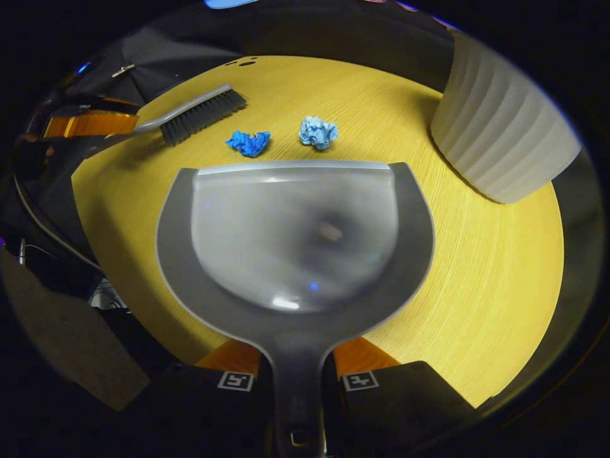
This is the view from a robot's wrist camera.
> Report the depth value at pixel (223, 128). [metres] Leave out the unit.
0.252
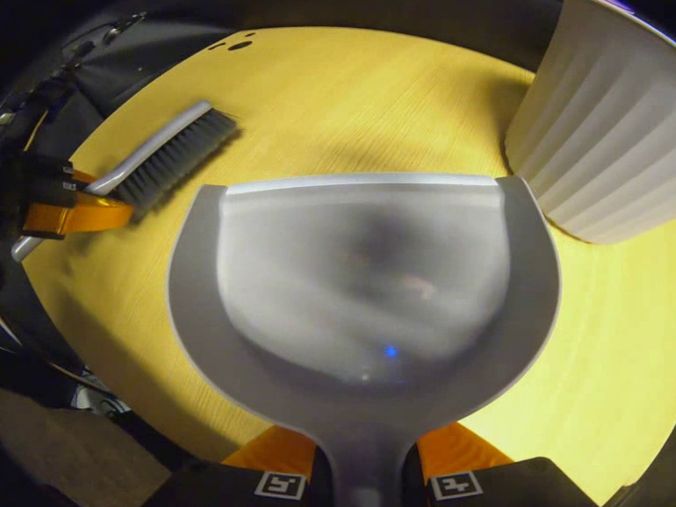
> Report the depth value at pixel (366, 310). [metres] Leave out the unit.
0.154
